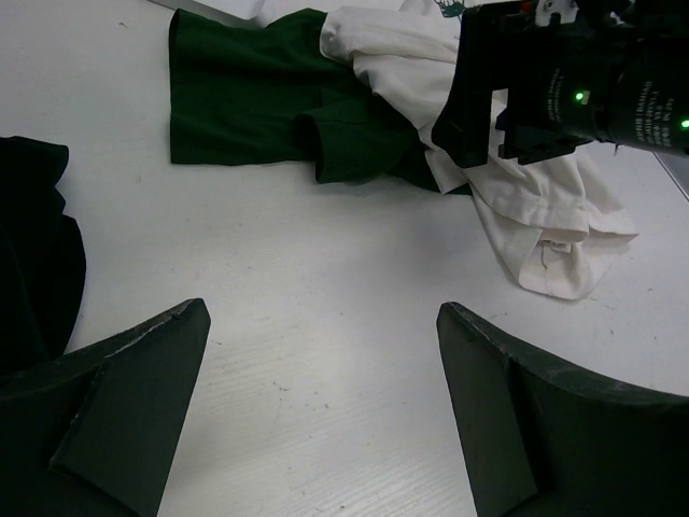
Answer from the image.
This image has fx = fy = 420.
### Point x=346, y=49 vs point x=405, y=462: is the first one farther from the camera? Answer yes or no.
yes

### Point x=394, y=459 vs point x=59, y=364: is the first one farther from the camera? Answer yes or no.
yes

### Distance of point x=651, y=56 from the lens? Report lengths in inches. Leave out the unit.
7.7

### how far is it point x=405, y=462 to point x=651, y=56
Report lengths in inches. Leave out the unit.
11.0

